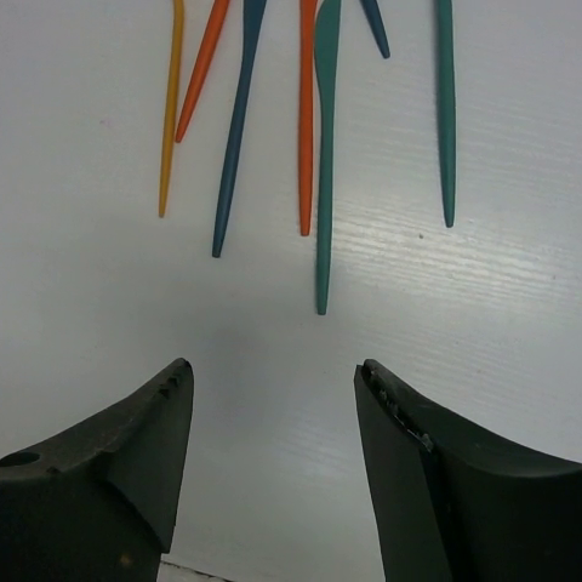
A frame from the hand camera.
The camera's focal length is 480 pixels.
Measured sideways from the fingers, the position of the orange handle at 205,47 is 4 centimeters left.
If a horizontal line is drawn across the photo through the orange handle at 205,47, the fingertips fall below it.
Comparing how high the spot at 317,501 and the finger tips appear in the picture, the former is lower.
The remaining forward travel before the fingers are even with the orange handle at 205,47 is 21 centimeters.
